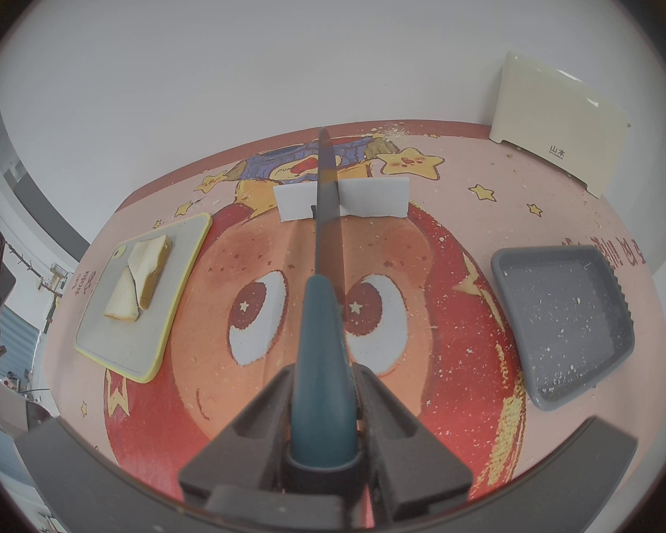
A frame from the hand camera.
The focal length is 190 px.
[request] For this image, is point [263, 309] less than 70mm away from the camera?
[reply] Nope.
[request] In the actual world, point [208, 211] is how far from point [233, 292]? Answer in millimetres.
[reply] 151mm.
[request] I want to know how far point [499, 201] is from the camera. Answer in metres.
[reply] 0.160m.
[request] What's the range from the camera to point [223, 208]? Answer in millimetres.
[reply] 219mm.
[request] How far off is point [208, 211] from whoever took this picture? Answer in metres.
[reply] 0.225m.
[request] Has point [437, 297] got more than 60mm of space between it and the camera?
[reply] Yep.
